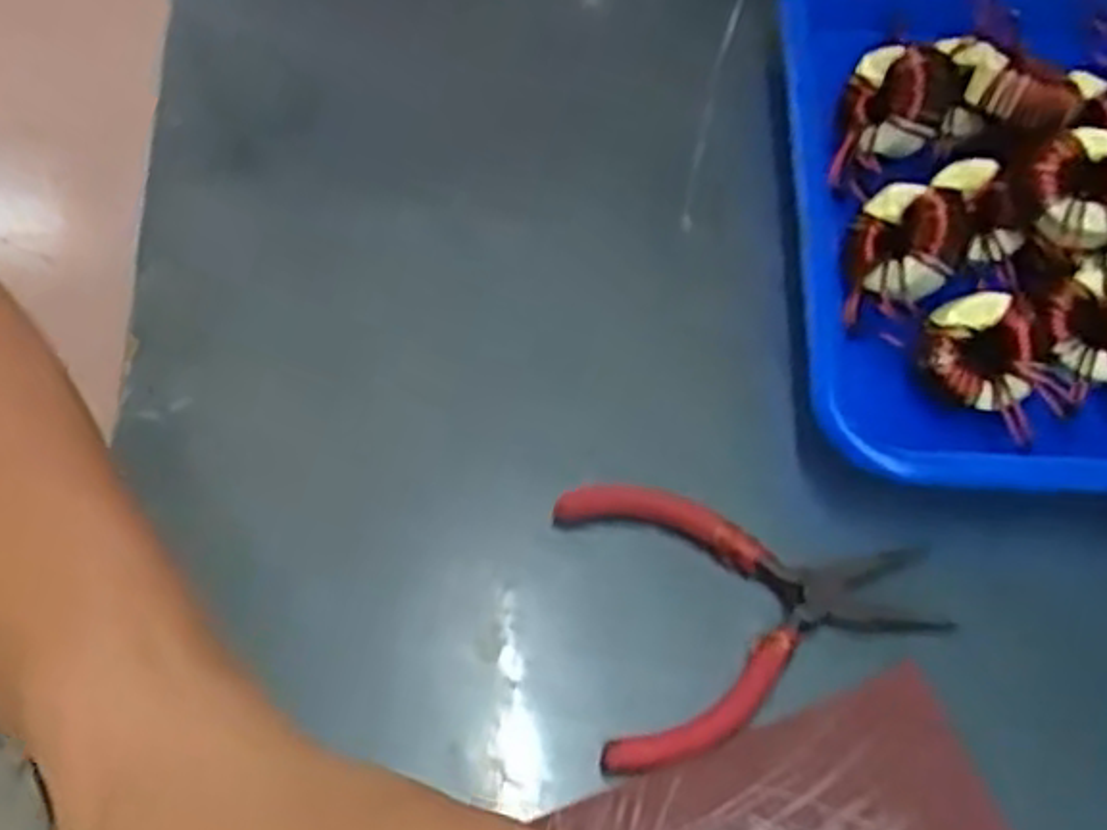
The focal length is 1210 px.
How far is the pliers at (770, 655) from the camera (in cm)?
38.0
